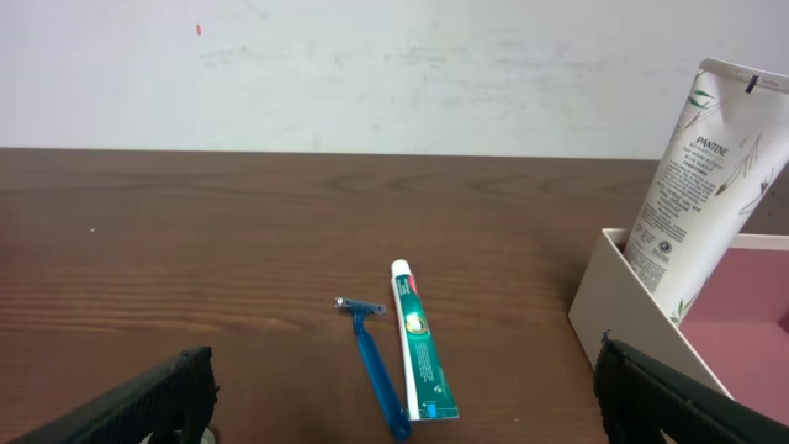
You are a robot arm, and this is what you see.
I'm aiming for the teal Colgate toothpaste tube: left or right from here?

Right

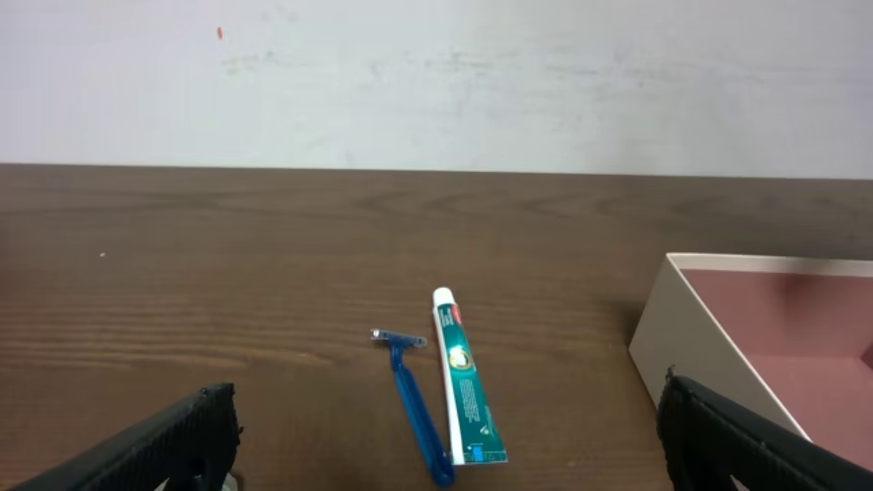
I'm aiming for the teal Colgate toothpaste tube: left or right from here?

Right

